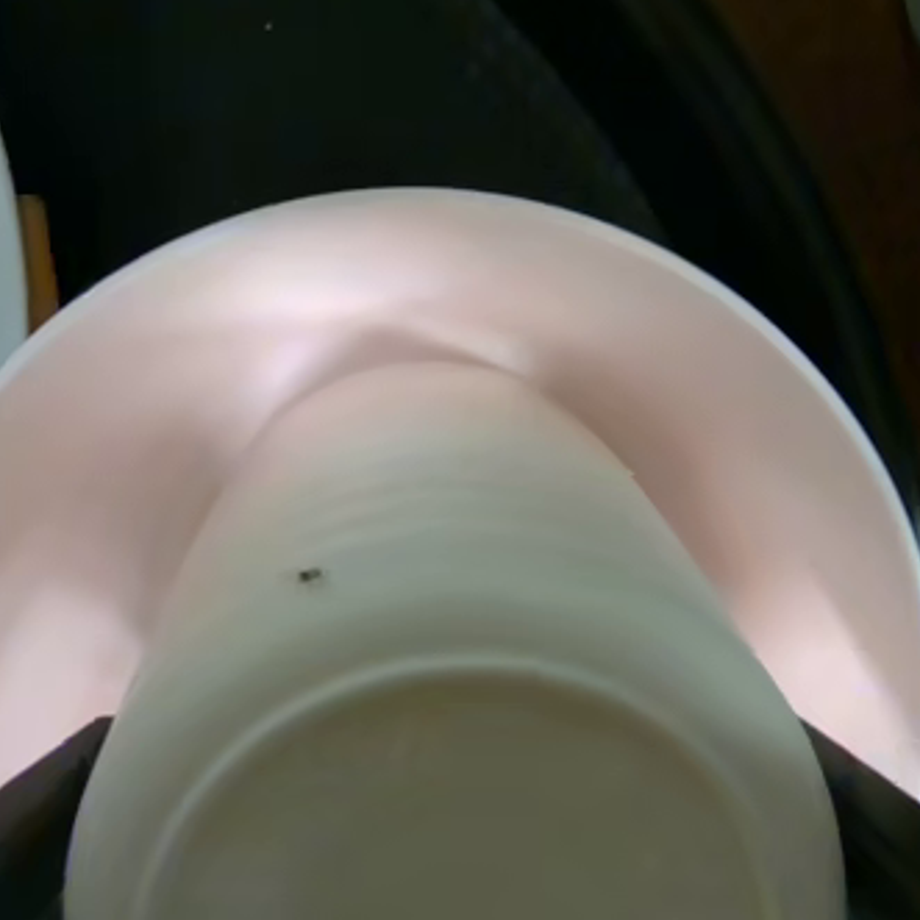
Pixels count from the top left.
(1) How far forward, along the gripper's axis, is the pink bowl at pixel column 62, row 523 from the tips of the jaws? Use a full sentence.
Solution: Along where the gripper points, the separation between its tips and the pink bowl at pixel column 62, row 523 is 0.028 m.
(2) In 3D, how far are the fingertips from the small white cup at pixel column 465, row 635? Reply in plain English.
Solution: Distance from the fingertips to the small white cup at pixel column 465, row 635: 0.036 m.
(3) What up/down adjustment of the end effector, in its own frame, centers it on the pinkish bowl at pixel column 393, row 273? Use a full sentence.
Solution: On the wrist cam picture, the pinkish bowl at pixel column 393, row 273 is away from where the fingers aim, vertically, by 0.043 m up.
(4) Before grasping the pink bowl at pixel column 62, row 523, what lateral and vertical alignment move is needed? Use a full sentence.
Solution: You point straight at the pink bowl at pixel column 62, row 523 after moving 0.049 m to the left and 0.013 m up.
